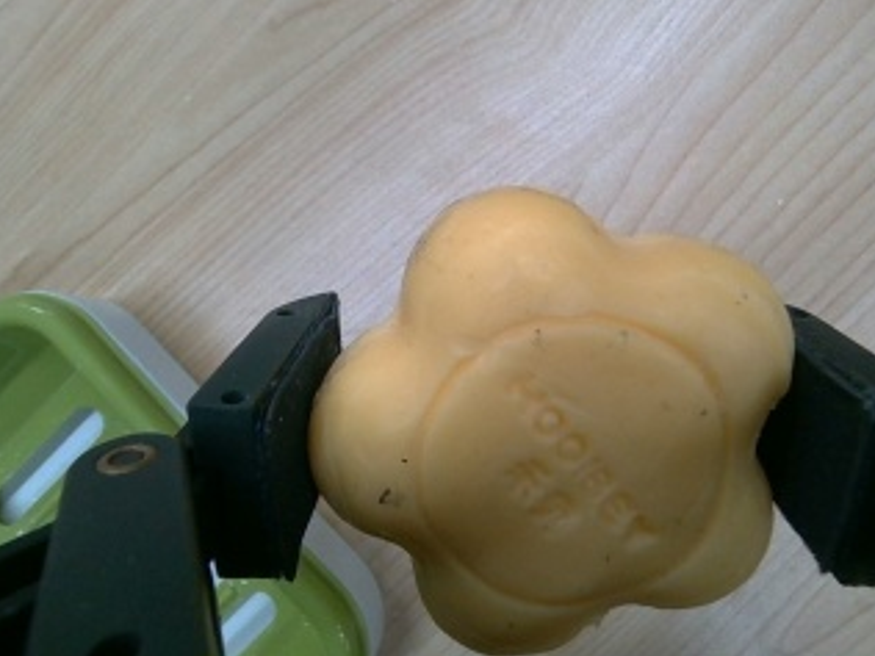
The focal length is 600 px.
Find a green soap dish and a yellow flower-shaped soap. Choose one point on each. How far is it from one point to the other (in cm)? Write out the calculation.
Green soap dish: pixel (45, 377), depth ≈ 16.4 cm
Yellow flower-shaped soap: pixel (538, 419), depth ≈ 6.6 cm
Difference across the image ≈ 12.4 cm
Depth difference = 16.4 - 6.6 = 9.8 cm
Straight-line distance = √(difference across the image² + depth difference²) = √(12.4² + 9.8²) = 15.8 cm
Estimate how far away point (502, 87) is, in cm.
17.0
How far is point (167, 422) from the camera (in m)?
0.14
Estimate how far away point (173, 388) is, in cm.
14.9
